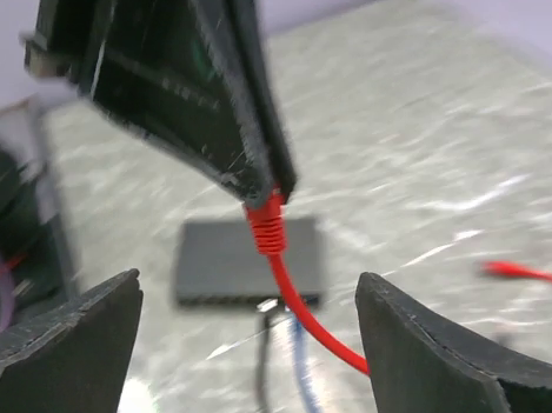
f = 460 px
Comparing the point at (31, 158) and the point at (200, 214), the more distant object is the point at (31, 158).
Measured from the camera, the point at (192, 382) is 439 mm away.
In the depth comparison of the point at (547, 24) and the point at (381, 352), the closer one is the point at (381, 352).
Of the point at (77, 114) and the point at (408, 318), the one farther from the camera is the point at (77, 114).
